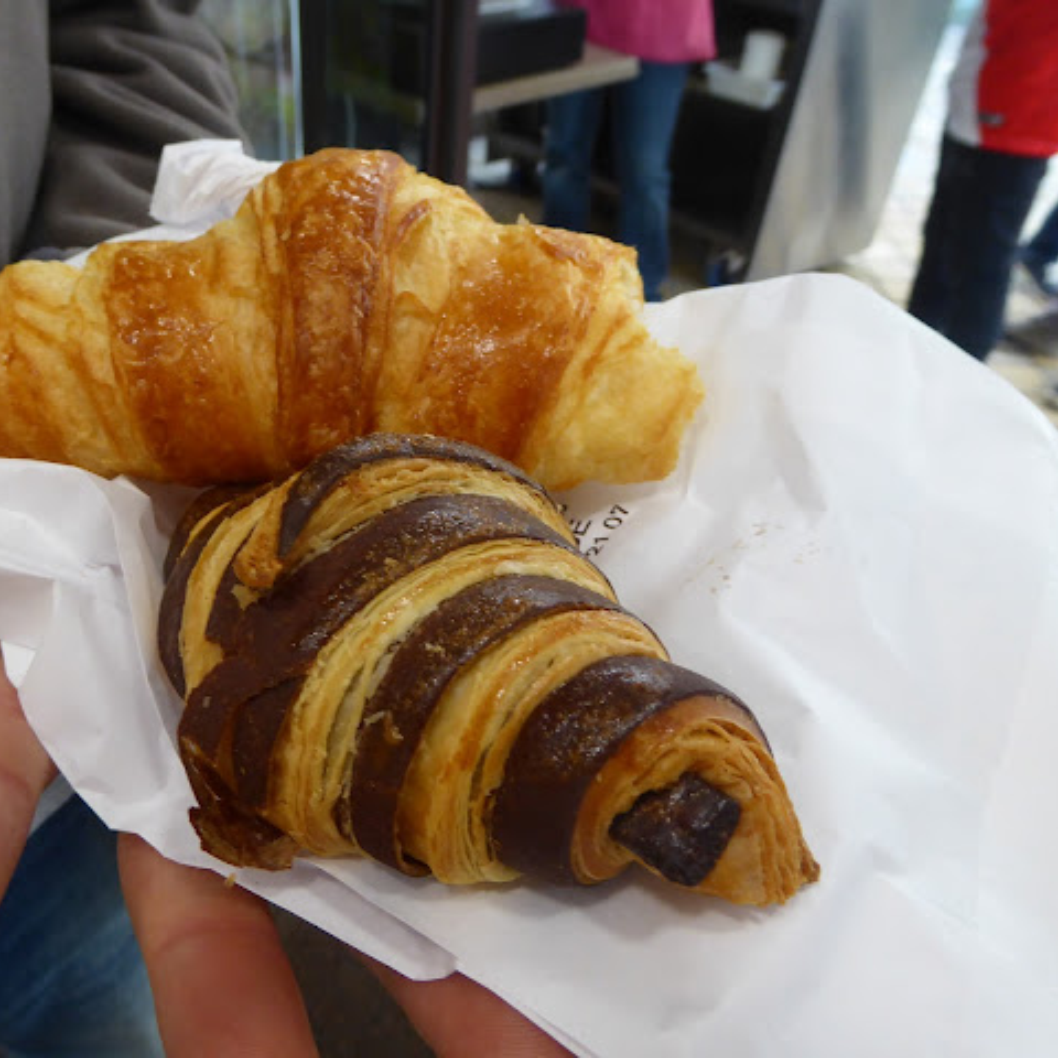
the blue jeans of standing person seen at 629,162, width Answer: Around 38.8cm.
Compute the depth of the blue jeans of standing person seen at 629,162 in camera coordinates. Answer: Around 373.9cm.
